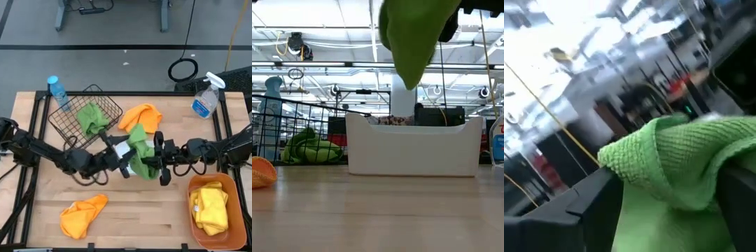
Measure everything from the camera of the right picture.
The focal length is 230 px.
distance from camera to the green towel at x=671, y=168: 8.8 cm
